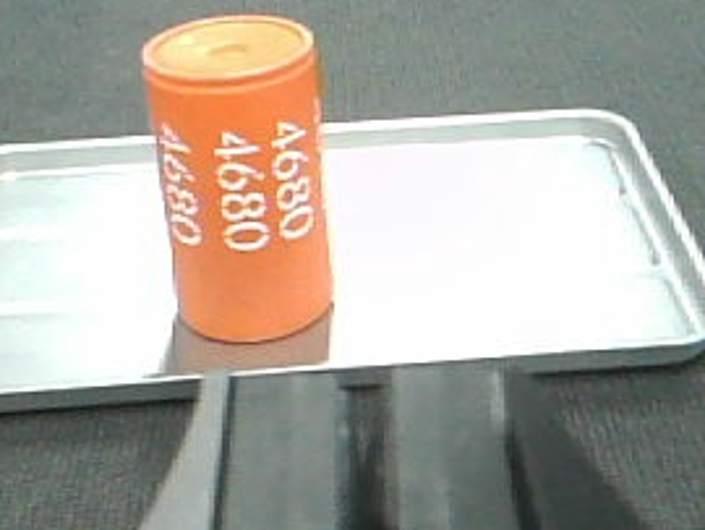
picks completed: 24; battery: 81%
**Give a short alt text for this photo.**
Robot gripper facing a cylinder on a tray

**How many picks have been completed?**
24 picks

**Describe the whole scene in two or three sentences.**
An orange cylinder with white digits printed on its side stands upright on a shallow, shiny silver tray. The tray rests on a dark grey textured surface. Dark gripper fingers reach in from the bottom of the photo.

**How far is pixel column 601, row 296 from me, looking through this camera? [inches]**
14.7

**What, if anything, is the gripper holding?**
Nothing

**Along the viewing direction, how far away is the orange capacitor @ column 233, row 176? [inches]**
13.4

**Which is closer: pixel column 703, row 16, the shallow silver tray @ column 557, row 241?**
shallow silver tray @ column 557, row 241

